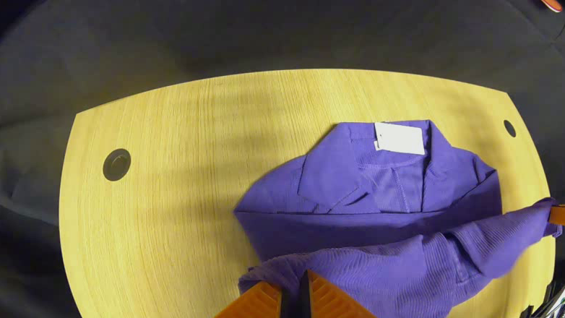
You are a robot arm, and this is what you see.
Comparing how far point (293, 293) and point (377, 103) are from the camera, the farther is point (377, 103).
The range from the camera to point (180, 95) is 36.4 centimeters.
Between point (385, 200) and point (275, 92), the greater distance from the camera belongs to point (275, 92).
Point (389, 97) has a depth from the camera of 37.9 centimeters.
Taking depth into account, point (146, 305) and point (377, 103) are 52.9 centimeters apart.
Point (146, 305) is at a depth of 22.9 centimeters.
